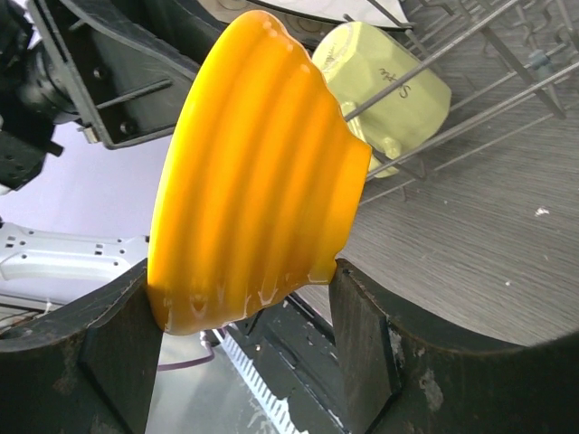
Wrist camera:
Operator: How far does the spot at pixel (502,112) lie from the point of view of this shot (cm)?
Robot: about 37.0 centimetres
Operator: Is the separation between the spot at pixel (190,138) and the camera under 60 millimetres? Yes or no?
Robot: no
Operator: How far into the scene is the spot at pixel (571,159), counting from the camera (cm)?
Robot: about 31.7 centimetres
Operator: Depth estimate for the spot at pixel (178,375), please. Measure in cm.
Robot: about 67.1 centimetres
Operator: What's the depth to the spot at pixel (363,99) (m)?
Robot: about 0.325 metres
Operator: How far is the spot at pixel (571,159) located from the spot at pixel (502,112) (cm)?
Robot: about 7.7 centimetres
